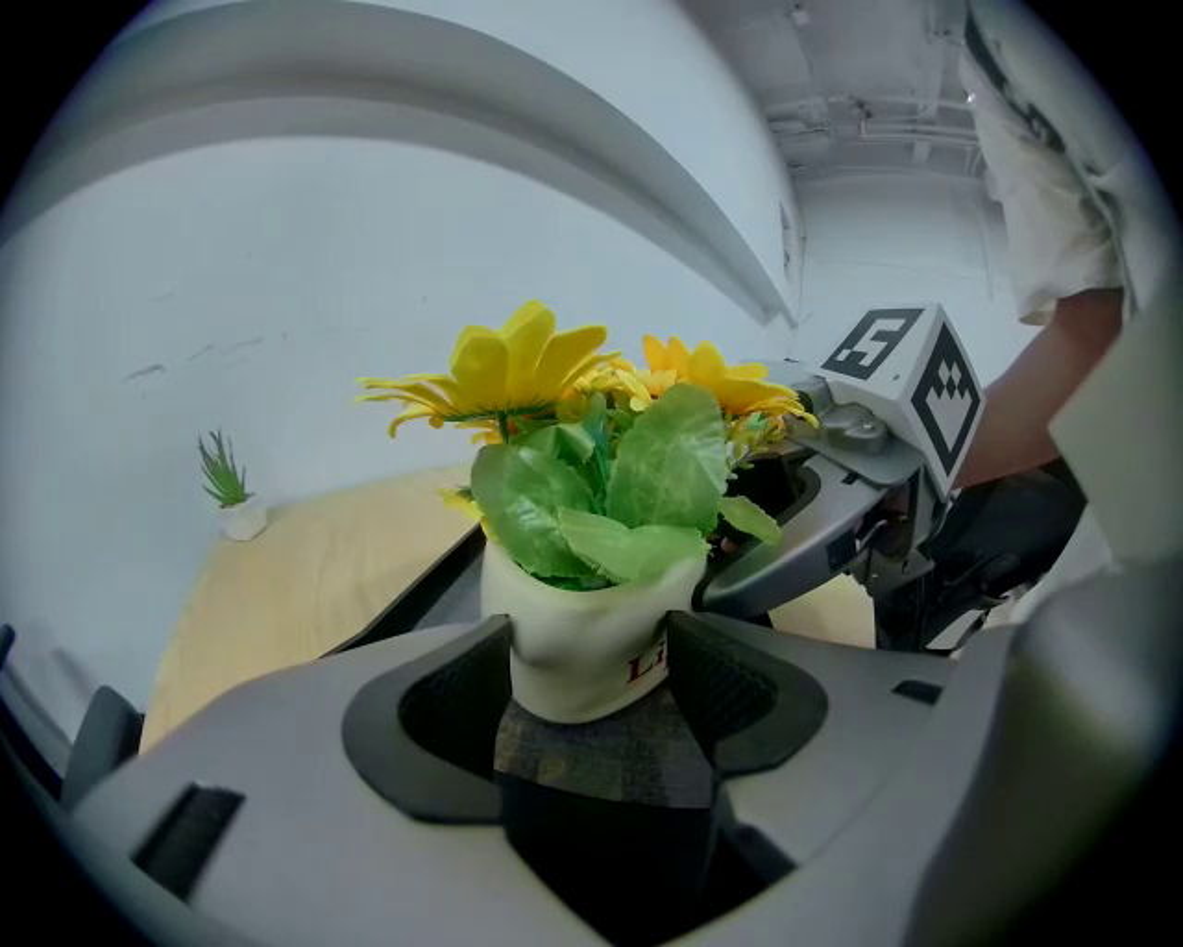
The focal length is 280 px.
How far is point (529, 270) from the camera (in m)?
0.485
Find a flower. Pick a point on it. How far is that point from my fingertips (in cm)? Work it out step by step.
Where the fingertips would meet: at (610, 605), depth: about 11.0 cm
Flower: at (511, 370), depth: about 8.8 cm
Forward = object depth - fingertip depth = 8.8 - 11.0 = -2.2 cm
Right of the fingertips: about -3.4 cm
Down from the fingertips: about -8.9 cm
Straight-line distance = sqrt(forward^2 + right^2 + down^2) = sqrt((-2.2)^2 + (-3.4)^2 + (-8.9)^2) = 9.8 cm
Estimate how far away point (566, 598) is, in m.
0.083
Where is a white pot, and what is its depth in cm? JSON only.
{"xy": [588, 651], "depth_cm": 8.5}
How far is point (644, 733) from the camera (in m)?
0.106
